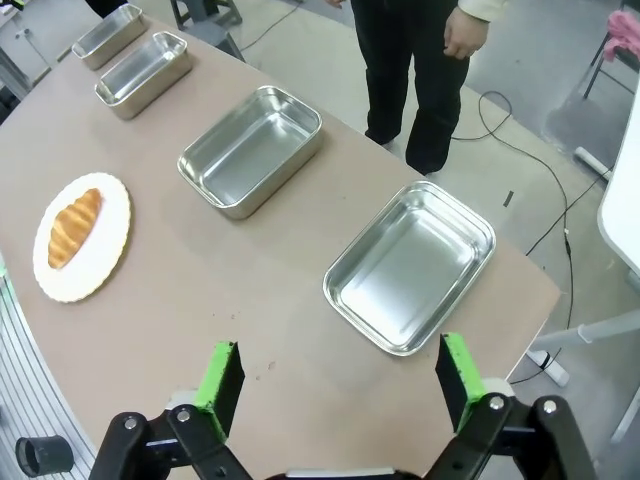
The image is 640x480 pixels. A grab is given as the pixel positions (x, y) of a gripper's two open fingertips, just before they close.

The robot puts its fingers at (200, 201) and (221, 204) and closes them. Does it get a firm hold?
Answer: No

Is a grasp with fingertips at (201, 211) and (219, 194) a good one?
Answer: Yes

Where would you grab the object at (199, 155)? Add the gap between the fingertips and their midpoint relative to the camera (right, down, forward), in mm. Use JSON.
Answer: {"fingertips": [[194, 208], [214, 186]], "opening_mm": 40, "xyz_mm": [-157, -68, 470]}

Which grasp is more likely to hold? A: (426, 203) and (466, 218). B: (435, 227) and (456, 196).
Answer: B

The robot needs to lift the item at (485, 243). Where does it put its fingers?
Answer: [[366, 208], [405, 234]]

